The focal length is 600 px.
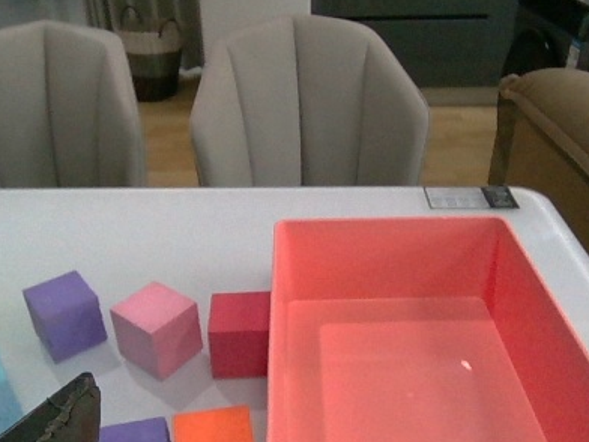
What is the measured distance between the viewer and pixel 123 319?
21.77 inches

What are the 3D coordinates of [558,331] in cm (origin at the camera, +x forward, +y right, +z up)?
(47.7, 21.4, -9.0)

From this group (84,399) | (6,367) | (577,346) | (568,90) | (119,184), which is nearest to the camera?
(84,399)

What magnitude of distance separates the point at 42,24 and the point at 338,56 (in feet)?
1.873

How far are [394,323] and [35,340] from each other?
37.6cm

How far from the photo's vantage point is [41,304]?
1.876ft

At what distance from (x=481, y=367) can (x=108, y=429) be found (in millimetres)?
345

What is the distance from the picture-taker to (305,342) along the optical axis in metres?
0.600

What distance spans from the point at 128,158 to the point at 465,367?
2.549 ft

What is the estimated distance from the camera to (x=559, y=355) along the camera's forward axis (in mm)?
472

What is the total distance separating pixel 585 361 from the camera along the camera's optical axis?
43.1cm

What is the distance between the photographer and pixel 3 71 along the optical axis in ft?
3.888

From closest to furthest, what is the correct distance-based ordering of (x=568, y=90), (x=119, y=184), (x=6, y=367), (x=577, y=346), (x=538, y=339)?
1. (x=577, y=346)
2. (x=538, y=339)
3. (x=6, y=367)
4. (x=119, y=184)
5. (x=568, y=90)

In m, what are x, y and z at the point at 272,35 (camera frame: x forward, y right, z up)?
(1.133, -0.040, 0.341)

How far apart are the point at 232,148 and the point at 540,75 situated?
3.018 feet

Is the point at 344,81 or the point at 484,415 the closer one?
the point at 484,415

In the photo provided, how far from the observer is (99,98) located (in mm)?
1139

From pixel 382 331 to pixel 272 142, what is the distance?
637mm

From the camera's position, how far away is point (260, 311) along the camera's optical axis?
0.552 meters

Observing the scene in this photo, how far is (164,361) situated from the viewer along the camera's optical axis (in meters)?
0.553

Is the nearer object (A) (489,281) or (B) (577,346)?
(B) (577,346)

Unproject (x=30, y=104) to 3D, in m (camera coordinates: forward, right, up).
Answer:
(1.202, -0.522, 0.229)

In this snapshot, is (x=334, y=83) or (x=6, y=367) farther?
(x=334, y=83)
